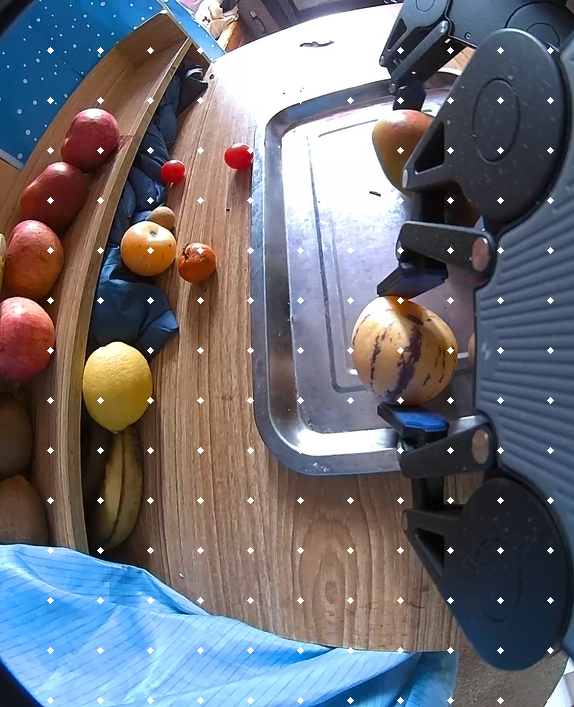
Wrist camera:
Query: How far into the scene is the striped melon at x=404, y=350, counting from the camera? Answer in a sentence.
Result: I'd say 119mm.
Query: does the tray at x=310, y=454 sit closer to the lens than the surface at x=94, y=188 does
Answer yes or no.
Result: yes
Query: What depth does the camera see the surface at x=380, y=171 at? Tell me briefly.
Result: 207mm from the camera.
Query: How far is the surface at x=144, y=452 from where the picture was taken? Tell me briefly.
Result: Close to 227mm.
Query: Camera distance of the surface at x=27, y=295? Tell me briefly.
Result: Around 193mm.
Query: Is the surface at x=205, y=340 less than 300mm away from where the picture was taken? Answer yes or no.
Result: yes
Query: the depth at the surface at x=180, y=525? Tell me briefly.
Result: Estimated at 201mm.
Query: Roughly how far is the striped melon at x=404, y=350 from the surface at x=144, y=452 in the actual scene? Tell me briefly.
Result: Estimated: 213mm.
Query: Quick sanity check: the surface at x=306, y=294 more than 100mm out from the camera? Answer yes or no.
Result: yes
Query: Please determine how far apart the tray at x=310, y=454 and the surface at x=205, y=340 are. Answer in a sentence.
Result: I get 114mm.
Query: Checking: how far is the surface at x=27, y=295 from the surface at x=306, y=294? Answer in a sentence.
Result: It comes to 230mm.
